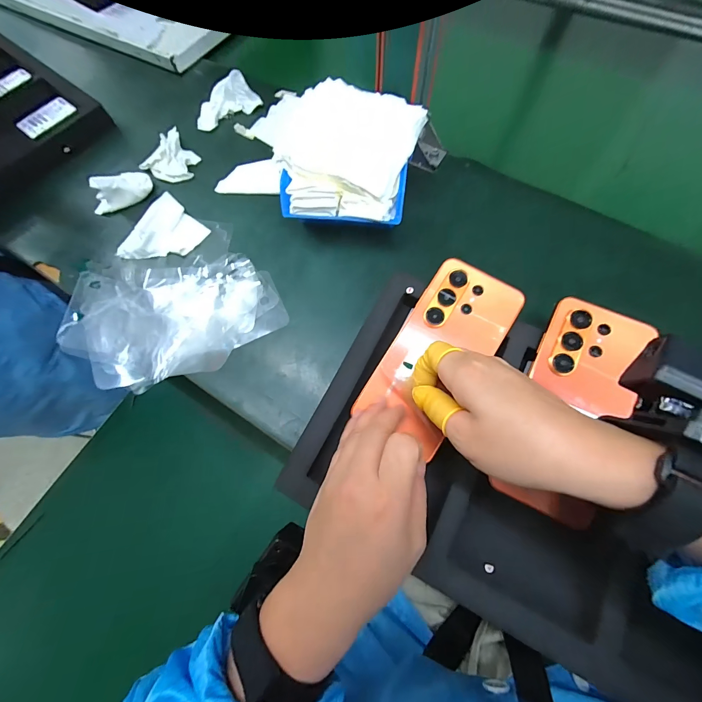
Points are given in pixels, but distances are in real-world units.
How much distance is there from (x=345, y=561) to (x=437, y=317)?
0.195 m

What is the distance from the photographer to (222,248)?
365 millimetres

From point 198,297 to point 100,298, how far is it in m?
0.086

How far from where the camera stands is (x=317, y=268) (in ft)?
1.158

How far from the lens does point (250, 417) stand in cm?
30.0

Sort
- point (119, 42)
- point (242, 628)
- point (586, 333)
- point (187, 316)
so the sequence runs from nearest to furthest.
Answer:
point (242, 628) → point (586, 333) → point (187, 316) → point (119, 42)

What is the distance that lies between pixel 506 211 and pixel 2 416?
0.821 m

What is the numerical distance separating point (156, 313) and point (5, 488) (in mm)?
1170

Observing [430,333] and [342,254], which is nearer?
[430,333]

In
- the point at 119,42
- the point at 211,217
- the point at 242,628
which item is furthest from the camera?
the point at 119,42

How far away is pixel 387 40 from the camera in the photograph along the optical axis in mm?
310

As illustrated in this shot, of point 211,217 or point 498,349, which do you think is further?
point 211,217

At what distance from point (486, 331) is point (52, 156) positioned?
568 mm

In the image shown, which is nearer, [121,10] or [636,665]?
[636,665]

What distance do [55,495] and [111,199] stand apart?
47.4cm

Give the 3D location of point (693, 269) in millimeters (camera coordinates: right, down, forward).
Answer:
(337, -80, 317)

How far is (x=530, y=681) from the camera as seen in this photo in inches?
12.01

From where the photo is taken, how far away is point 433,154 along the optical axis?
1.295 feet

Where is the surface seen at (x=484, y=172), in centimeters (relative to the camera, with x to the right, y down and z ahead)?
(15.9, -21.1, 38.2)

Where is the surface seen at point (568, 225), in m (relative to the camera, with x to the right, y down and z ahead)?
(0.239, -0.139, 0.355)

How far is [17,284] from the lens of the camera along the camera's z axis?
0.493 metres

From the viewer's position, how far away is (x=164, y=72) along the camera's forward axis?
1.609 ft

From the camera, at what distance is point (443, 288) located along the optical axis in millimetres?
284
